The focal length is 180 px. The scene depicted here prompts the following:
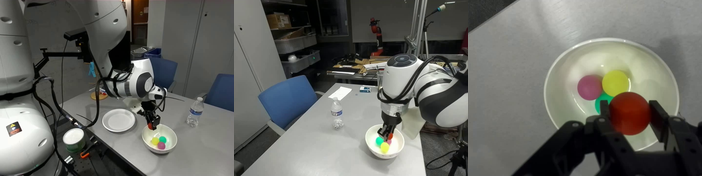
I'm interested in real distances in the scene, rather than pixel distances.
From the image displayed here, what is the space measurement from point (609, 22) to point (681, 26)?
101 millimetres

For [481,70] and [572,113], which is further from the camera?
[481,70]

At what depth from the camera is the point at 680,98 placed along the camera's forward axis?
29.0cm

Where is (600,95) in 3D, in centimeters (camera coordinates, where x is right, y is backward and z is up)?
(2.5, -27.8, -1.1)

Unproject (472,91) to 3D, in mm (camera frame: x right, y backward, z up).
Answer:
(-233, -384, -7)

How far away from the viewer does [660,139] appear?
5.37 inches

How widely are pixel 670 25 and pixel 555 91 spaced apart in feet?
0.62

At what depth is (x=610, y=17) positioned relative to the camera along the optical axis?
258 millimetres

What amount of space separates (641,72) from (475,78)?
31.9 cm

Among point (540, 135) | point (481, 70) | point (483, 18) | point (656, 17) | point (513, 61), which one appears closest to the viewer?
point (656, 17)

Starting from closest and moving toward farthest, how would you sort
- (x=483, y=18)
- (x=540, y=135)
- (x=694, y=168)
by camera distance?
1. (x=694, y=168)
2. (x=540, y=135)
3. (x=483, y=18)

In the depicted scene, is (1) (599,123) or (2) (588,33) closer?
(1) (599,123)

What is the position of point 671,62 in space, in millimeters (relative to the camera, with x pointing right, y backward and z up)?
(132, -267, 39)

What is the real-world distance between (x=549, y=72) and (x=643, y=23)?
14.9cm

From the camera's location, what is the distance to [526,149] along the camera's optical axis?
0.43m

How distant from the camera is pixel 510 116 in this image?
0.39 m

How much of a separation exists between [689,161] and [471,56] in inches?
15.09

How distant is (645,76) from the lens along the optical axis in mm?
268

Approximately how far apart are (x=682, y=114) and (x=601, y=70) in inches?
6.36

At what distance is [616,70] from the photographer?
25.7 cm

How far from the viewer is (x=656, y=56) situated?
7.59 inches

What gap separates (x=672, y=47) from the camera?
257 mm

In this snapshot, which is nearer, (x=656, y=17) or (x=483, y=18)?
(x=656, y=17)
